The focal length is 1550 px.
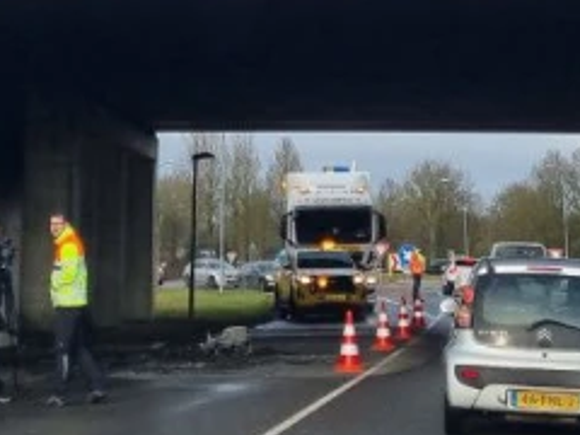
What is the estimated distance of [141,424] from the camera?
46.5 feet

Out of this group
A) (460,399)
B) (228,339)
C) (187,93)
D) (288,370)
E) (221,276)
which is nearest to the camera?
(460,399)

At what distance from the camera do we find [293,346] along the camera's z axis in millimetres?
27750

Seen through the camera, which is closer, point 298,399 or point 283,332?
point 298,399

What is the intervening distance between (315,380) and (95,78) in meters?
12.4

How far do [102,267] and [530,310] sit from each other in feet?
77.1

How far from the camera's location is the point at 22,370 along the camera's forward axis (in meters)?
20.7

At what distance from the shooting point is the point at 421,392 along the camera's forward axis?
60.1 ft

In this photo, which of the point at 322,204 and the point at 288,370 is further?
the point at 322,204

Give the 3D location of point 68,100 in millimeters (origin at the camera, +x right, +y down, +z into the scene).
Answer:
(-4347, -2304, 30194)

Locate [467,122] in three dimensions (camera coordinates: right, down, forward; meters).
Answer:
(4.18, -2.26, 36.41)

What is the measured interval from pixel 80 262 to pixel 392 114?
65.7 ft

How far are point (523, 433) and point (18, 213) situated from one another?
17.6 m

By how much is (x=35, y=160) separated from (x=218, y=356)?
7311 mm

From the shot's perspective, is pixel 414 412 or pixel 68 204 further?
pixel 68 204

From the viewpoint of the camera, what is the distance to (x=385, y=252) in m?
43.4

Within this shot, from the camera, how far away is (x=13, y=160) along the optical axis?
29.6 metres

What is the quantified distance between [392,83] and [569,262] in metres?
15.9

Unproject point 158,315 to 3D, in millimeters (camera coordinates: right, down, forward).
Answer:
(-3683, 2714, 43296)

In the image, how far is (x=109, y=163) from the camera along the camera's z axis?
35.9 meters

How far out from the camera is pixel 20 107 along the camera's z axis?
29.3m

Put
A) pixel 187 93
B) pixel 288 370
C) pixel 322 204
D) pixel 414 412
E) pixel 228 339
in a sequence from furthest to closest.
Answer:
pixel 322 204 → pixel 187 93 → pixel 228 339 → pixel 288 370 → pixel 414 412

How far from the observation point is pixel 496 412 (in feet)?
43.0
